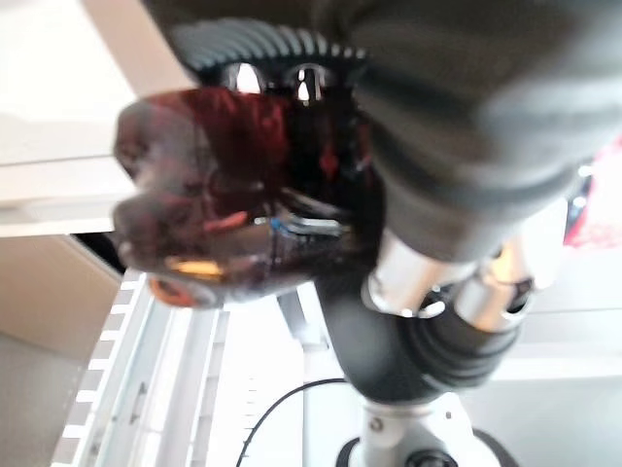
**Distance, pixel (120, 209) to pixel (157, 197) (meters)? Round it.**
A straight line from pixel (120, 209) to pixel (157, 197) would be 0.01 meters long.

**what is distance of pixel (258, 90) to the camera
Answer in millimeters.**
Seen from the camera, pixel (258, 90) lies at a depth of 86 millimeters.

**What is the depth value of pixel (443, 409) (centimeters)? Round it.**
Pixel (443, 409) sits 16 centimeters from the camera.

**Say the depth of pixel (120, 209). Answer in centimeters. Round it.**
Along the camera's viewing axis, pixel (120, 209) is 8 centimeters out.

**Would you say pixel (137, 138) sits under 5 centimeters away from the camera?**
No.

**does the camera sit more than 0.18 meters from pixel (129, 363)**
Yes.

